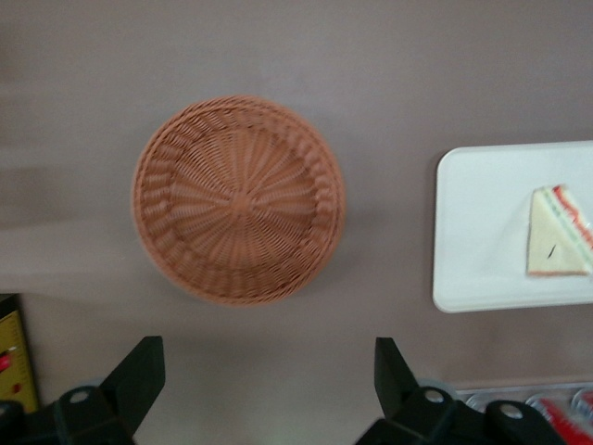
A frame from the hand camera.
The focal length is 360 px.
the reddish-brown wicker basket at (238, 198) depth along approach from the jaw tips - 38.4 cm.
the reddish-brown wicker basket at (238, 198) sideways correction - 7.6 cm to the left.
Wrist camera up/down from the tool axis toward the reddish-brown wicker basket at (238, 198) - Up.
